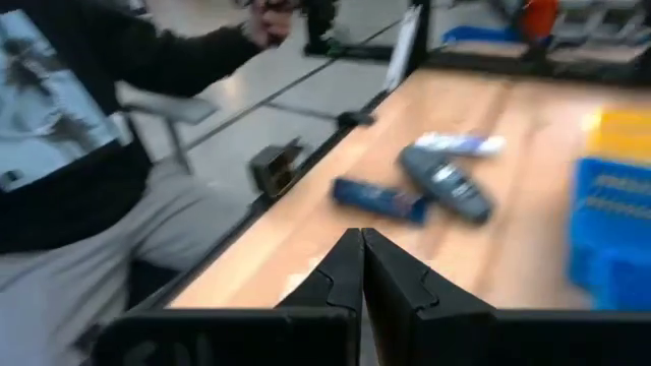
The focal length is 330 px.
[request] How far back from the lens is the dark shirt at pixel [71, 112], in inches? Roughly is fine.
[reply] 23 inches.
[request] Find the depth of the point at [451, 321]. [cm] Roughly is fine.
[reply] 4 centimeters.
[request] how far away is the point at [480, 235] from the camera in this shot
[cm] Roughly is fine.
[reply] 31 centimeters.
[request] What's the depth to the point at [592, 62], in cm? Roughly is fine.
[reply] 54 centimeters.
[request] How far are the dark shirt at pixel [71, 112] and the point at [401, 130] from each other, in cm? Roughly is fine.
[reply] 57 centimeters.
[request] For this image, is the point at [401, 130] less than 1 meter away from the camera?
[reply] Yes.
